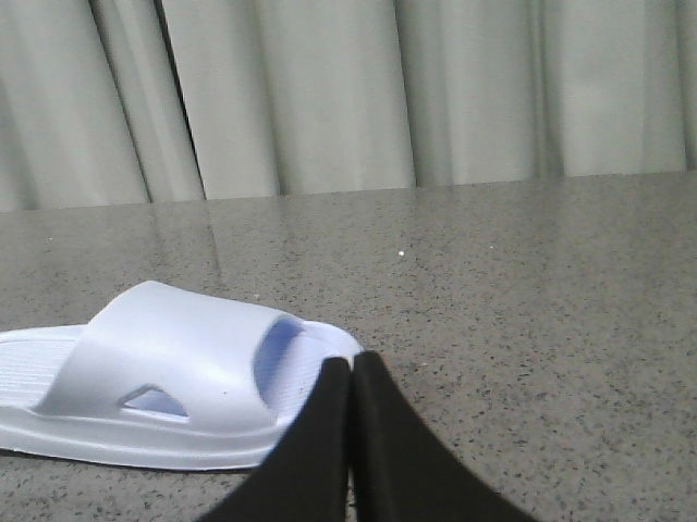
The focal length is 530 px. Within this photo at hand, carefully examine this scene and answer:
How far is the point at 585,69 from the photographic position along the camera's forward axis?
572mm

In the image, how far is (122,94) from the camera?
65.3 cm

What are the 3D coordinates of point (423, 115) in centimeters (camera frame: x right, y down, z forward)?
(8.1, -15.5, 61.6)

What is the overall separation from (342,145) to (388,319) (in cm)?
34.2

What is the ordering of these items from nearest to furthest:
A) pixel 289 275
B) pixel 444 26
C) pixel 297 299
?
pixel 297 299
pixel 289 275
pixel 444 26

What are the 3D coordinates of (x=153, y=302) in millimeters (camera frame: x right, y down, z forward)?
(-98, 26, 262)

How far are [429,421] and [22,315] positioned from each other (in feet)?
1.065

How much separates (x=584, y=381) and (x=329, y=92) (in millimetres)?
453

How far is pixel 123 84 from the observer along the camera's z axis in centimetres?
64.7

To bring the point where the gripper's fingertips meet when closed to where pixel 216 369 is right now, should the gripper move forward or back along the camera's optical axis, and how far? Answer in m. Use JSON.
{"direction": "forward", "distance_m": 0.112}

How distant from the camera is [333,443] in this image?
0.079 metres

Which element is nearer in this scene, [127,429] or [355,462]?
[355,462]

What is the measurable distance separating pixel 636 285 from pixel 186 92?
511mm

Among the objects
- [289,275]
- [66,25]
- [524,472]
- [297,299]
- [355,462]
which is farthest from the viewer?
[66,25]

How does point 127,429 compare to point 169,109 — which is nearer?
point 127,429

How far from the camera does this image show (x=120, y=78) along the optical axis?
2.115 ft

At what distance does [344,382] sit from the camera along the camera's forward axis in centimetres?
9.8

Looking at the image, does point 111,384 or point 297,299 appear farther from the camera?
point 297,299

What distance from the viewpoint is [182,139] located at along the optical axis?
2.144ft

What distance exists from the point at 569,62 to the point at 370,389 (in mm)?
576

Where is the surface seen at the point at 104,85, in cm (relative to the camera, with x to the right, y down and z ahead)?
(-29.8, -19.7, 64.3)

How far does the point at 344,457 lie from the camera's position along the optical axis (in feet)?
0.251

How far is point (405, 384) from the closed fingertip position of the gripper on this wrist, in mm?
164

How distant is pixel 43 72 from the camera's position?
0.652m

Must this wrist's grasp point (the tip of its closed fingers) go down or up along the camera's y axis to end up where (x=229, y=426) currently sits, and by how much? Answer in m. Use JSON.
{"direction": "down", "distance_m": 0.042}

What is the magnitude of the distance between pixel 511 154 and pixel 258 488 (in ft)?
1.940

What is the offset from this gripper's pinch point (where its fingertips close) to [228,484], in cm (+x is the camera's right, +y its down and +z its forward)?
(-5.3, 6.6, 10.6)
